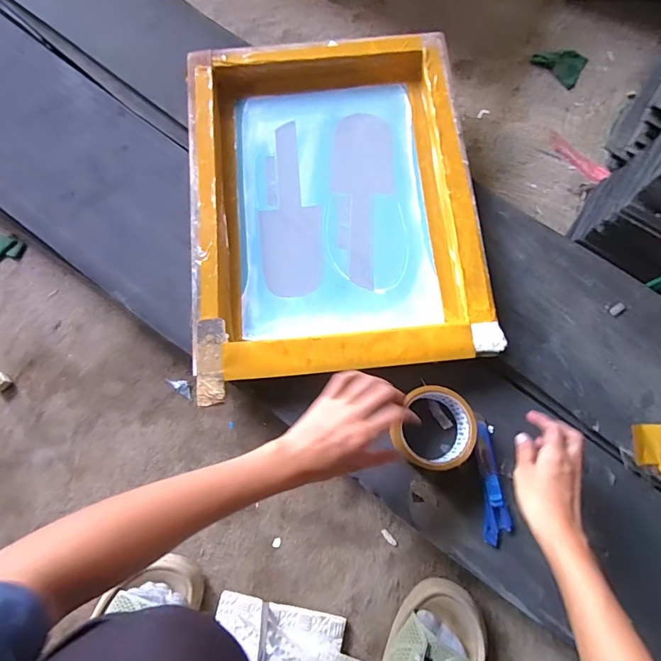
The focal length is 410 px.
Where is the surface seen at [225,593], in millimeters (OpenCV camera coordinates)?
(-128, 320, 501)

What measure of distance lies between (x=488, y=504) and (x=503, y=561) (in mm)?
61

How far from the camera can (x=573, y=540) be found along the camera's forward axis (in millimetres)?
343

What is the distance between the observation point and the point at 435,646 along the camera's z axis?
450 millimetres

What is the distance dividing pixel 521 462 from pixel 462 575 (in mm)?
210

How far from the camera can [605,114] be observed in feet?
2.229

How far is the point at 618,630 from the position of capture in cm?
28.7

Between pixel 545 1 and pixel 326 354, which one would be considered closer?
pixel 326 354

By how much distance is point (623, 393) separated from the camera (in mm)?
508

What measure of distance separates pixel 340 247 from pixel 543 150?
0.395m

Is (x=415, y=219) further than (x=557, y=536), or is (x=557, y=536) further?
(x=415, y=219)

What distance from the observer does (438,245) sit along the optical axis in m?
0.554

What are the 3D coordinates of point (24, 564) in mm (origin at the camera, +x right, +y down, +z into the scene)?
(-190, 146, 256)

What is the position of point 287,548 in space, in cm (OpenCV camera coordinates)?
(-5.5, 27.7, 52.3)

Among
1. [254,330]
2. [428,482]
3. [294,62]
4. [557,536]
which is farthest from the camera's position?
[294,62]

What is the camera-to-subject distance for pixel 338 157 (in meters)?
0.593

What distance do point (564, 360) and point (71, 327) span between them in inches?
26.29

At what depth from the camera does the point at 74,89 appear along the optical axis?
62.6 cm

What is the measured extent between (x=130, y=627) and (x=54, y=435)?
0.453 m

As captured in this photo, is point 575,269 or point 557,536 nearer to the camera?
point 557,536

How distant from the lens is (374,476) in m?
0.490

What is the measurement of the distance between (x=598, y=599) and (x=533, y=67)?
0.773m

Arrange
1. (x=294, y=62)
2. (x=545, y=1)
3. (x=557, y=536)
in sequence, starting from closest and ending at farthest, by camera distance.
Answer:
(x=557, y=536), (x=294, y=62), (x=545, y=1)
